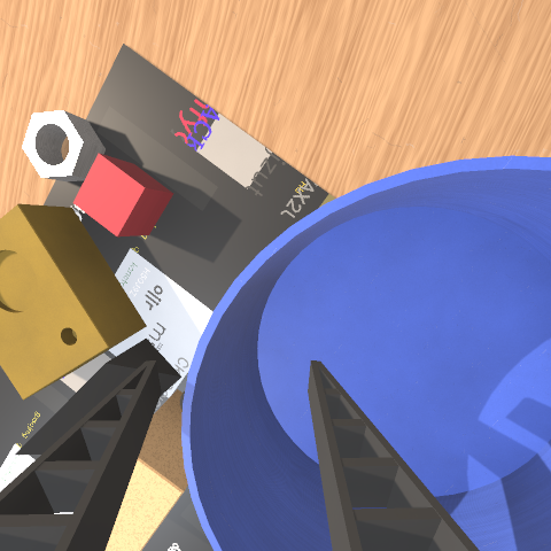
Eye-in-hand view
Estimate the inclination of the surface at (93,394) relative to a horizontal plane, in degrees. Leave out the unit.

49

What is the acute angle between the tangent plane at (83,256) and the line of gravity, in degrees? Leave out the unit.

0

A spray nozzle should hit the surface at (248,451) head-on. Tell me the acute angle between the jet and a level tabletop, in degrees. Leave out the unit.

4

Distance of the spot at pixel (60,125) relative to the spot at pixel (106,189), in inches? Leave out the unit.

2.2

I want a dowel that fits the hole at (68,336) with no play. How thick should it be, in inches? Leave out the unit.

0.4

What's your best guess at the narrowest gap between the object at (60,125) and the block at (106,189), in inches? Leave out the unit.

0.8

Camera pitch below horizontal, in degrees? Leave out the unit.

77

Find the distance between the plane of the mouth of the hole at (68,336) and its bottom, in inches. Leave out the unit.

0.4

